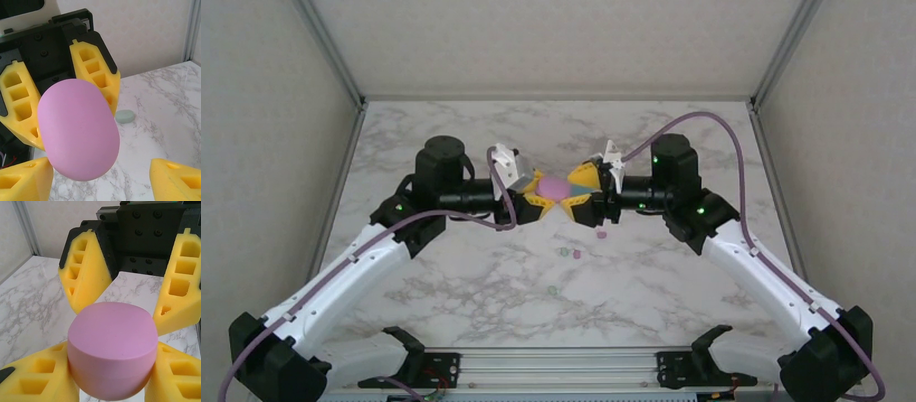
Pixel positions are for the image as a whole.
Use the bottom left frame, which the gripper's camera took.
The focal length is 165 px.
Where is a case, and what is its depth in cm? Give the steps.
Location: (111, 347)
Edges: (67, 351), (156, 351)
Span in pixels = 156 - 67 = 89 px
Physical span ≈ 3.8 cm
Depth = focal length · physical span / span in pixels = 165 · 3.8 / 89 = 7.0 cm
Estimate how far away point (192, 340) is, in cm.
45.0
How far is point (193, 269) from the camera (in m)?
0.094
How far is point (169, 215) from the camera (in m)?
0.114
